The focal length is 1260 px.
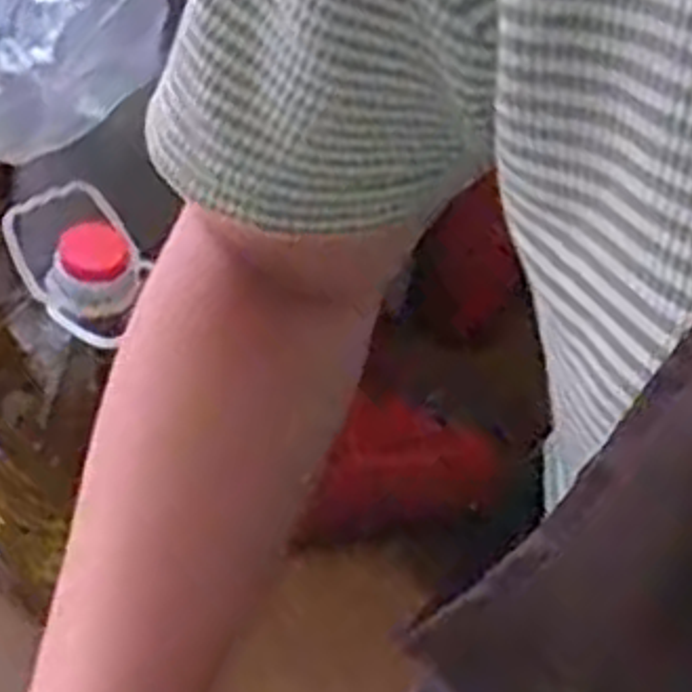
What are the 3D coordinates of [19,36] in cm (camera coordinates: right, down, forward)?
(-28.5, -27.1, 108.4)

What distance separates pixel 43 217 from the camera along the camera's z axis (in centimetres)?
118.9

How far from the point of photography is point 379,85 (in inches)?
11.48

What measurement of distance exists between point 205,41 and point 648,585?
0.17 m

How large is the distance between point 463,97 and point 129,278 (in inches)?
35.58

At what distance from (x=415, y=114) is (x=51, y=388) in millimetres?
964

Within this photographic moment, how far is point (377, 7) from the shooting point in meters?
0.28

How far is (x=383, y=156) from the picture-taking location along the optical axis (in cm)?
31.2

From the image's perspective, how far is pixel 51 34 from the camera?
41.85 inches

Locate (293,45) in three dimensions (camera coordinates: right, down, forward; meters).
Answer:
(-0.012, -0.069, 0.292)

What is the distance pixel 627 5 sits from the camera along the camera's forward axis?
0.23m

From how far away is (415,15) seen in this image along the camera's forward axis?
0.27 meters

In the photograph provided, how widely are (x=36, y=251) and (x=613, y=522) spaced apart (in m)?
1.01

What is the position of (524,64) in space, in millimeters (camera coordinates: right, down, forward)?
(34, -54, 248)

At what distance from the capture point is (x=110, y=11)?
3.547 ft

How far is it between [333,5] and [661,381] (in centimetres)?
11.0

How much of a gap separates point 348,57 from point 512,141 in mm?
46

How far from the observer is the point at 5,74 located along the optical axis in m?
1.09
